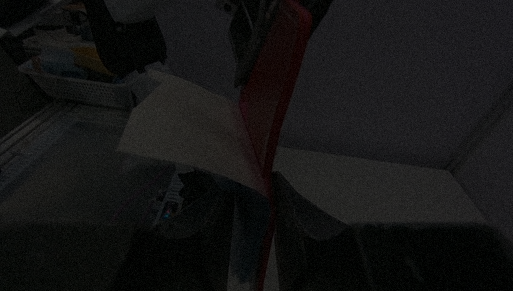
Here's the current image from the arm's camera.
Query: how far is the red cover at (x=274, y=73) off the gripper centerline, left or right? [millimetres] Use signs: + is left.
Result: -10
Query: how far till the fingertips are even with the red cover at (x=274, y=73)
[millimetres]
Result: 14
